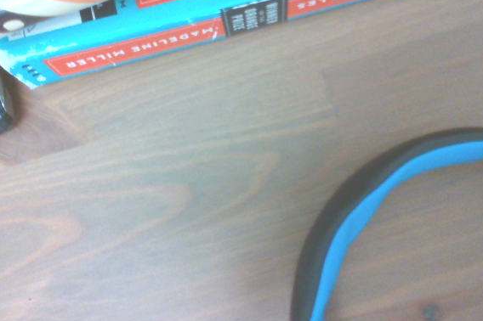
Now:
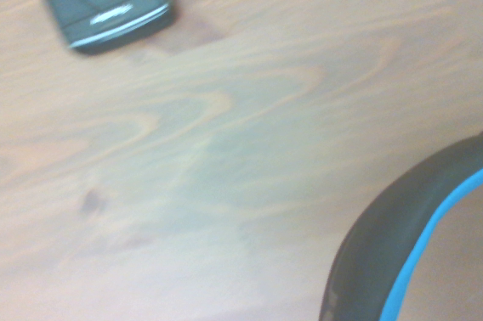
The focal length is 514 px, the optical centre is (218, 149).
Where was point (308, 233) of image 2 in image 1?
out of view
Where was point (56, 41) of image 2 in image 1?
out of view
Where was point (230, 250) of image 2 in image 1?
out of view
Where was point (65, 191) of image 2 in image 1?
out of view
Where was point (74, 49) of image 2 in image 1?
out of view
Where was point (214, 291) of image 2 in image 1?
out of view
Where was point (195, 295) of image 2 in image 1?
out of view
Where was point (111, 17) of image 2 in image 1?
out of view
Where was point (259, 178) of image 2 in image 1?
out of view
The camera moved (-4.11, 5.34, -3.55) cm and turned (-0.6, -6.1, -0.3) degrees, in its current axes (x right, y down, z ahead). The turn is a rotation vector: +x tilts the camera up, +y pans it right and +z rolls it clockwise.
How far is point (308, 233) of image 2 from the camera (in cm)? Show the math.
In image 1: out of view, so can't triangulate
Depth by eye ~ 23.9 cm
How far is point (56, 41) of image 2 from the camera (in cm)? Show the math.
In image 1: out of view, so can't triangulate
Depth by eye ~ 26.1 cm
